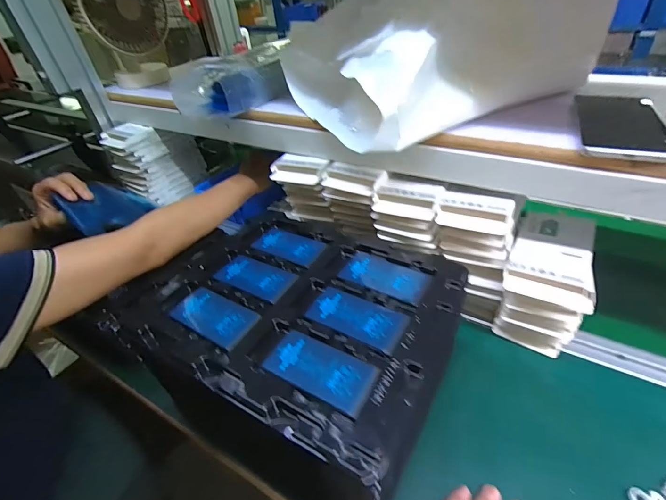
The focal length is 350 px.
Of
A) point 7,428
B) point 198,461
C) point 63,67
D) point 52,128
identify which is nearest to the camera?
point 7,428

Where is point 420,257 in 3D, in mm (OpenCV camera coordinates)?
(91, 8, 365)

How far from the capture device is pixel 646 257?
0.711 m

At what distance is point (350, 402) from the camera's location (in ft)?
0.827

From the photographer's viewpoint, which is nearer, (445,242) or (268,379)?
(268,379)

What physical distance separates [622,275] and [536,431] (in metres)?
0.574

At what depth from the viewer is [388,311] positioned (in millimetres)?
315

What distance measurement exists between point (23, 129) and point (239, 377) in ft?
5.576

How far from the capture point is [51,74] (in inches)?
25.62

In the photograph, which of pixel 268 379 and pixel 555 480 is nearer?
pixel 268 379

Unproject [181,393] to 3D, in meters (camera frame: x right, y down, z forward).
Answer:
(-0.186, 0.177, 0.431)

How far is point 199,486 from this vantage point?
861mm

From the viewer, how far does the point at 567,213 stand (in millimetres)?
459

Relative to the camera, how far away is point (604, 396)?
0.380m

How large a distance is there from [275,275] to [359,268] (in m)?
0.089

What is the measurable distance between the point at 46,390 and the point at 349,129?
61.4 cm

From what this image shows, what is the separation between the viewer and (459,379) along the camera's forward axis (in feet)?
1.337

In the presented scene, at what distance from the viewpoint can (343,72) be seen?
0.406 meters

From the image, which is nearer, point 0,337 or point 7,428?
point 0,337

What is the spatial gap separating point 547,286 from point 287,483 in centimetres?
41.2

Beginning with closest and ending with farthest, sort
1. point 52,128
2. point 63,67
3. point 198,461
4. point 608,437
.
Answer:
point 608,437 < point 63,67 < point 198,461 < point 52,128

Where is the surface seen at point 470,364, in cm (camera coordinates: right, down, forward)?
(16.7, 13.9, 42.1)

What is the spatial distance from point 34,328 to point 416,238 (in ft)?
1.486
